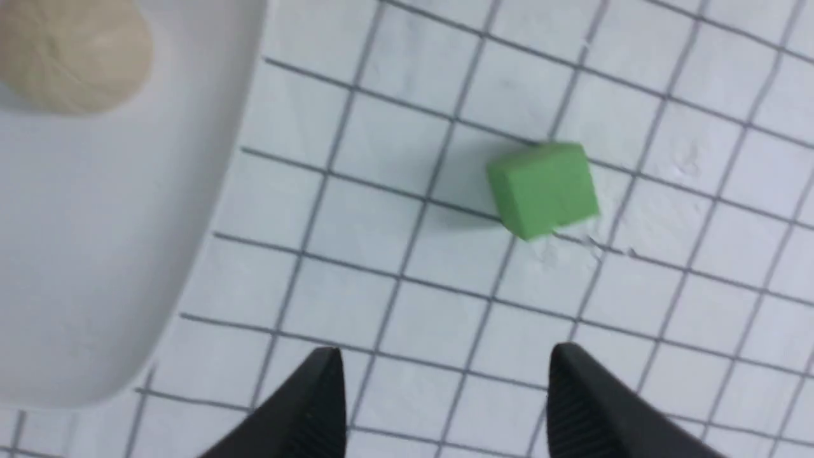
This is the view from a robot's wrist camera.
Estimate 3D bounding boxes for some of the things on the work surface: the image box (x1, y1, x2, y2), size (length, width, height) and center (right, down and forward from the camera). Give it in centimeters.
1. green cube: [487, 143, 599, 240]; [3.8, 3.5, 3.7]; [5.8, -2.0, 26.2] cm

